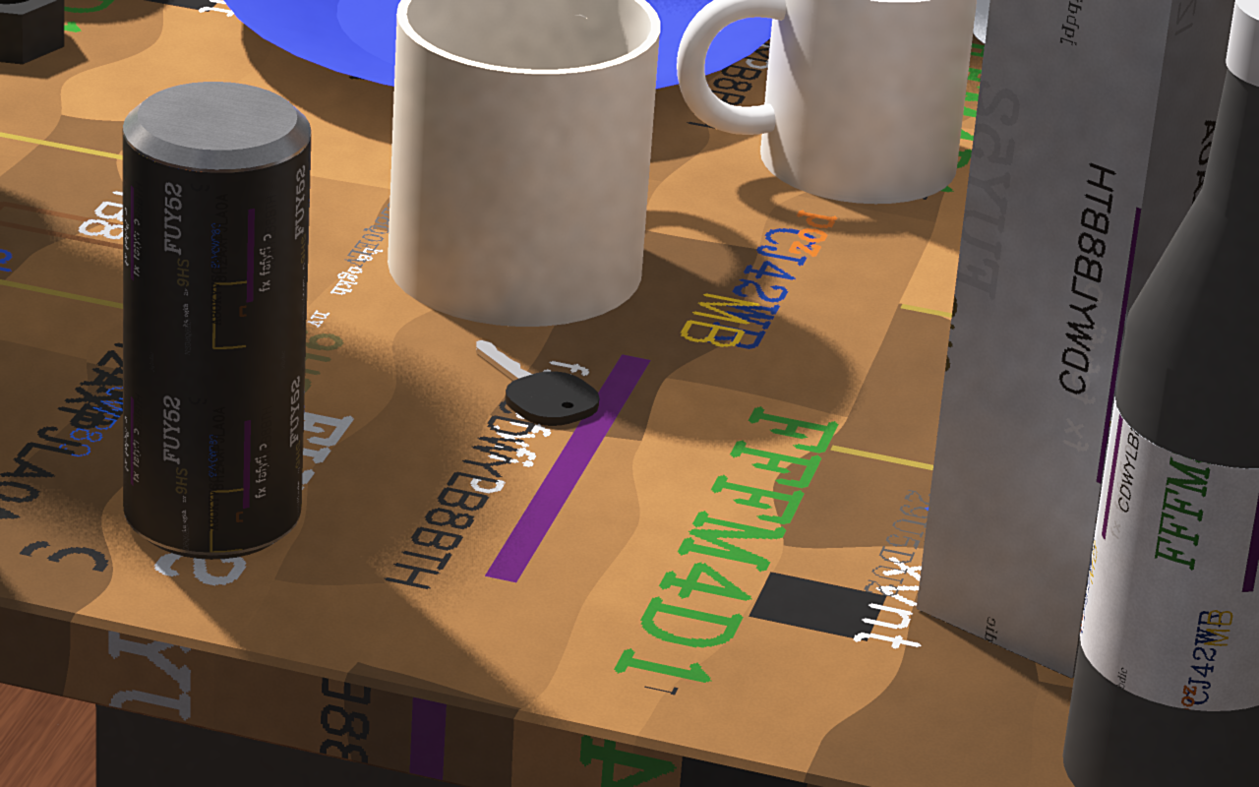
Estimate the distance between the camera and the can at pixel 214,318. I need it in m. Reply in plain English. The camera sees the can at pixel 214,318 at a depth of 1.07 m.
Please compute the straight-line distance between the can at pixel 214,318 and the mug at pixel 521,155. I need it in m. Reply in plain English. The can at pixel 214,318 and the mug at pixel 521,155 sit about 0.18 m from each other.
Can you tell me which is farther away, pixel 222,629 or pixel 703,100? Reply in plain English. As for pixel 222,629 and pixel 703,100, the farther away is pixel 703,100.
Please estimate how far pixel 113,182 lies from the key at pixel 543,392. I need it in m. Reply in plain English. The Euclidean distance from pixel 113,182 to the key at pixel 543,392 measures 0.21 m.
